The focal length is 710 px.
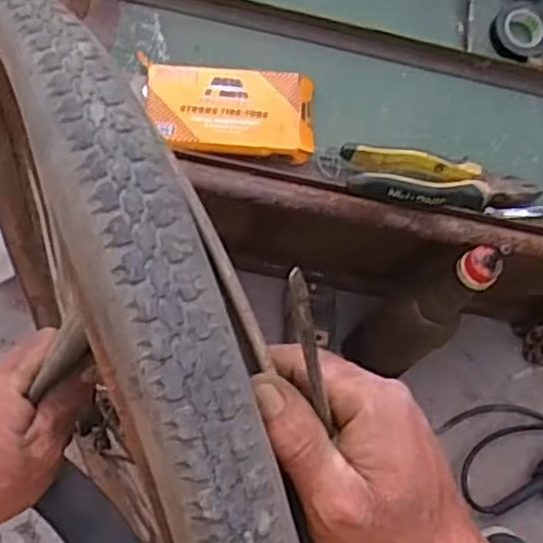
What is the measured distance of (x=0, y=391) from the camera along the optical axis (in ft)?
1.29

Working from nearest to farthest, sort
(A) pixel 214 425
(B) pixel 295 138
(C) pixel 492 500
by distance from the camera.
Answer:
(A) pixel 214 425, (B) pixel 295 138, (C) pixel 492 500

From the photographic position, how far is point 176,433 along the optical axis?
0.878 feet

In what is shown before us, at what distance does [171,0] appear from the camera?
2.247ft

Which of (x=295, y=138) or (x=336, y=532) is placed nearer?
(x=336, y=532)

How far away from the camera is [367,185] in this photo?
24.25 inches

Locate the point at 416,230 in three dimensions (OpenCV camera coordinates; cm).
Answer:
(13.1, -3.7, 64.3)

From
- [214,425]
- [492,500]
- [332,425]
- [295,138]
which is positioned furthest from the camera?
[492,500]

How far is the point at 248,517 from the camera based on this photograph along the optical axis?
0.886 feet

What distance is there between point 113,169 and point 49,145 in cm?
3.5

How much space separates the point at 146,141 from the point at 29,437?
19.1 centimetres

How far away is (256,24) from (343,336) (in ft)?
1.24

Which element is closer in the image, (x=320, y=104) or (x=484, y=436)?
(x=320, y=104)

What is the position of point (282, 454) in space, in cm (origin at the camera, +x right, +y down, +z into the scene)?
(0.5, 7.4, 28.9)

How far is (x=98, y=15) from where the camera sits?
26.32 inches

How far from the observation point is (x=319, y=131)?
683mm

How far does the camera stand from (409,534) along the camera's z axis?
0.937 ft

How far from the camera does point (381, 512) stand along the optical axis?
0.927 feet

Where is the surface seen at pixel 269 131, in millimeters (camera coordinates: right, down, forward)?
(-2, -126, 641)

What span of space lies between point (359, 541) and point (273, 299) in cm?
60.5

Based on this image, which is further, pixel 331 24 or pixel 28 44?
pixel 331 24

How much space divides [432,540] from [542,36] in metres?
0.58

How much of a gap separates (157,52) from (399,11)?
0.794 ft
